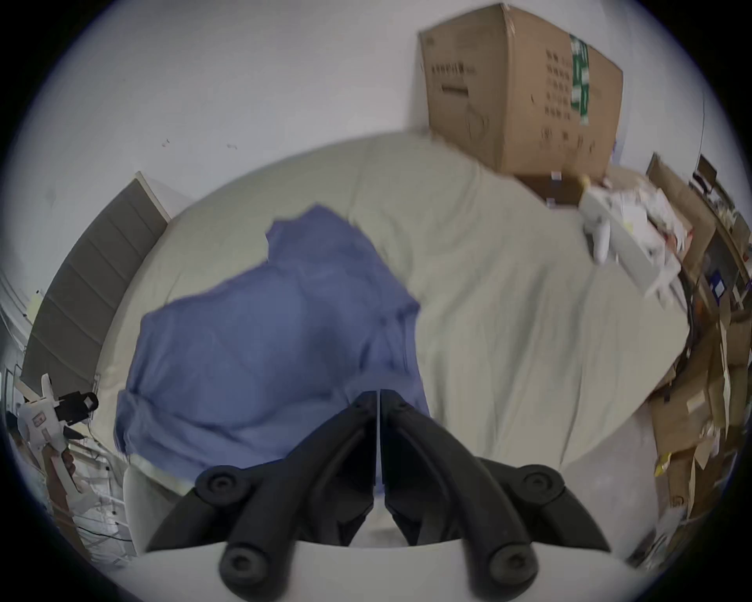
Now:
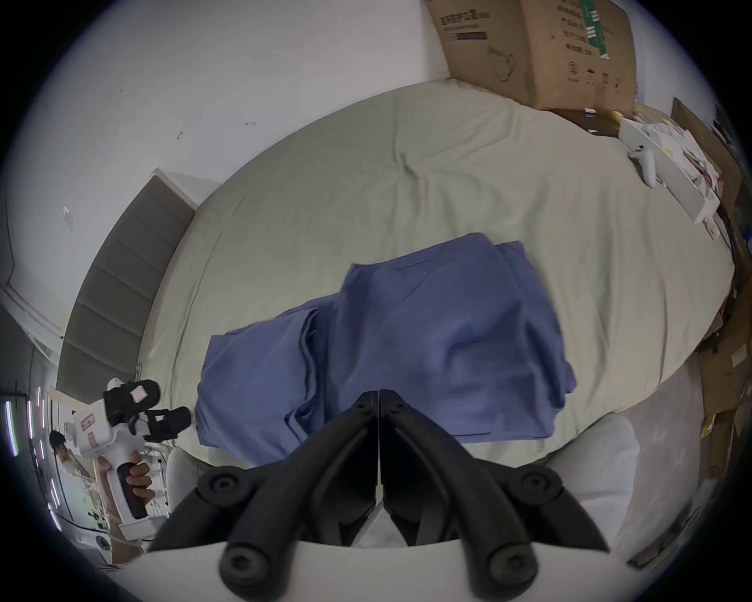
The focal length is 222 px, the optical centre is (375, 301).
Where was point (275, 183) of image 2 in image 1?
[242, 222]
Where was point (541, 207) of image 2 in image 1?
[462, 297]
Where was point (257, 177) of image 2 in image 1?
[228, 207]
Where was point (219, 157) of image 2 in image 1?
[198, 172]
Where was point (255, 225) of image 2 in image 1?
[218, 265]
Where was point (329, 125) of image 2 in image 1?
[303, 167]
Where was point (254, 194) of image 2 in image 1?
[222, 227]
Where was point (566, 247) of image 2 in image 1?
[475, 339]
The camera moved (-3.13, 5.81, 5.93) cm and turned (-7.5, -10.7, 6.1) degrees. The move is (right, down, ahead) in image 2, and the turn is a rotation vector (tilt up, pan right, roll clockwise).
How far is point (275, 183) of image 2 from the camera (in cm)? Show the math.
Match in image 1: (242, 222)
Lens distortion: too large to triangulate
Depth ≈ 50.2 cm
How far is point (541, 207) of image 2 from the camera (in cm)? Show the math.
Match in image 1: (462, 297)
Lens distortion: too large to triangulate
Depth ≈ 21.1 cm
